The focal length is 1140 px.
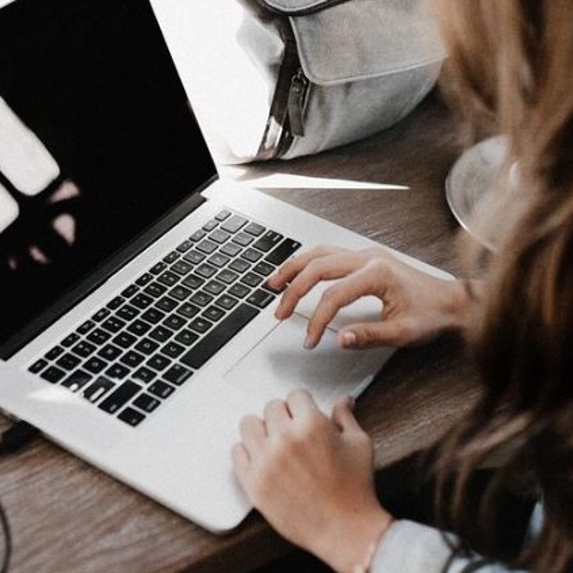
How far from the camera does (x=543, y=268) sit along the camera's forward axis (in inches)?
25.6

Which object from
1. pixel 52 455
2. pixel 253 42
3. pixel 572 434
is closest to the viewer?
pixel 572 434

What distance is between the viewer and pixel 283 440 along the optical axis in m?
0.78

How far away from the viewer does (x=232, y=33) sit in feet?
3.66

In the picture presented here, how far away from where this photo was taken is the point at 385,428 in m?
0.85

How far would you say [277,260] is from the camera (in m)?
0.99

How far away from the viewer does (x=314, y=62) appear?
107 cm

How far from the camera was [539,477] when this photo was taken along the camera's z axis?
67 cm

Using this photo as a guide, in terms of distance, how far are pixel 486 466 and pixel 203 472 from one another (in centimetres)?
20

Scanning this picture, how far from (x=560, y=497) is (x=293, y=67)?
1.81 ft

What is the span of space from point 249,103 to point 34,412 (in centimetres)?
43

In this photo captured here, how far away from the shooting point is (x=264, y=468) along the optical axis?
762mm

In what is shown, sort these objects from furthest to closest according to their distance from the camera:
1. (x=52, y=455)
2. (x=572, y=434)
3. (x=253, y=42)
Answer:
(x=253, y=42)
(x=52, y=455)
(x=572, y=434)

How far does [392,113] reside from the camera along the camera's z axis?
1190 millimetres

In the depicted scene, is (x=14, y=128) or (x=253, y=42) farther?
(x=253, y=42)

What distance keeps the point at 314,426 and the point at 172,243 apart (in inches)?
10.0

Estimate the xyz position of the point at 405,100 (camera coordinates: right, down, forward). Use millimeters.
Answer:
(123, -193, 1188)

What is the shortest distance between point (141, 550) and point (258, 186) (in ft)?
1.53

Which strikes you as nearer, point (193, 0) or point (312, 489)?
point (312, 489)

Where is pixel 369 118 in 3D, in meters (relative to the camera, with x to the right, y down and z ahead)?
(0.08, -0.17, 1.16)

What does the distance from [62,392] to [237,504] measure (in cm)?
16

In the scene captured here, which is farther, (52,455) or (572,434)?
(52,455)

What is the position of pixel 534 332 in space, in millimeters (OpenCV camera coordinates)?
(142, 26, 671)
